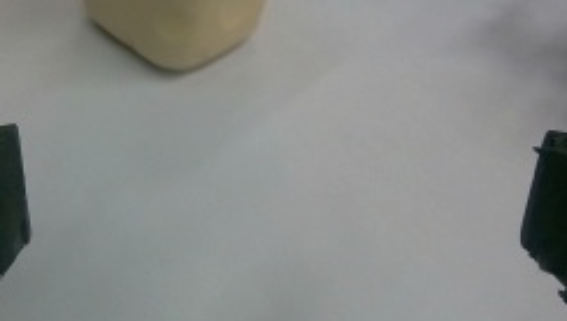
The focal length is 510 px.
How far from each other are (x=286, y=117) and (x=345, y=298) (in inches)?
3.95

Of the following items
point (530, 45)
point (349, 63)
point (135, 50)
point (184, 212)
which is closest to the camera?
point (184, 212)

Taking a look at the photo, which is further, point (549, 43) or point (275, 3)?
point (549, 43)

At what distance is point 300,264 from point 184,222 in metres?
0.050

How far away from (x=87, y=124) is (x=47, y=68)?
43 millimetres

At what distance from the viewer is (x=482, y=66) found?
35.2cm

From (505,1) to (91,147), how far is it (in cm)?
36.6

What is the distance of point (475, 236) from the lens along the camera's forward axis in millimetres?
247

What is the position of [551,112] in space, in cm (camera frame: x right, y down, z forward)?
(16.8, -3.1, 33.5)

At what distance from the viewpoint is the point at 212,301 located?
18.9 centimetres

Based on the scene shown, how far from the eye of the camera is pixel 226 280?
0.196 metres

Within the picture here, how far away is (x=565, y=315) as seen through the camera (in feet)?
0.761

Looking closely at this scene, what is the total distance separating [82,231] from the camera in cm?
19.0

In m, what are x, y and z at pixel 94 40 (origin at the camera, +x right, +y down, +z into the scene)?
(-0.104, -0.066, 0.264)

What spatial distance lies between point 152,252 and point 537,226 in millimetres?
142

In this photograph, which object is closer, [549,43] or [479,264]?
[479,264]

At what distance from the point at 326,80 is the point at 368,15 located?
0.092 meters

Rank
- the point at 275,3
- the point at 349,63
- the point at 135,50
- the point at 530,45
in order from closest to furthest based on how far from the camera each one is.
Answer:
the point at 135,50, the point at 349,63, the point at 275,3, the point at 530,45

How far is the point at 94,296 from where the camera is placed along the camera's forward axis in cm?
17.6

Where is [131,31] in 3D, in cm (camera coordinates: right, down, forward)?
(-7.8, -6.6, 24.9)

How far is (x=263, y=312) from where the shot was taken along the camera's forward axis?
191mm

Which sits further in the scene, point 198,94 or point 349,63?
point 349,63

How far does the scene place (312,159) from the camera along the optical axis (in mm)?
251
